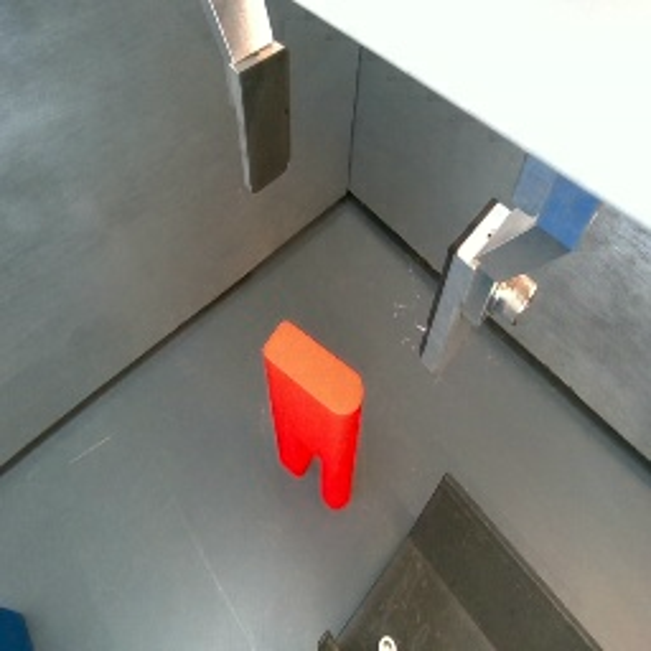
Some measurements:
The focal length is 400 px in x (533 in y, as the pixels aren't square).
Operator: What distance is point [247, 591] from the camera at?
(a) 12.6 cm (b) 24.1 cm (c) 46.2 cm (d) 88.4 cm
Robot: (b) 24.1 cm
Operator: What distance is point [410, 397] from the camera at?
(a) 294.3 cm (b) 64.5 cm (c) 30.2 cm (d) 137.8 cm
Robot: (c) 30.2 cm
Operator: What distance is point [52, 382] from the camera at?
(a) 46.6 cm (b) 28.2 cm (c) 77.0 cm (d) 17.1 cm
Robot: (b) 28.2 cm
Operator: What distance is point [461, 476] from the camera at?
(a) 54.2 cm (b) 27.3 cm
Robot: (b) 27.3 cm
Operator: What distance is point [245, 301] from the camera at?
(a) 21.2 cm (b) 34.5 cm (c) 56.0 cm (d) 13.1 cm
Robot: (b) 34.5 cm
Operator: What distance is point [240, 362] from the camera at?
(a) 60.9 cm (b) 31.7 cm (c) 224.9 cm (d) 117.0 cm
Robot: (b) 31.7 cm
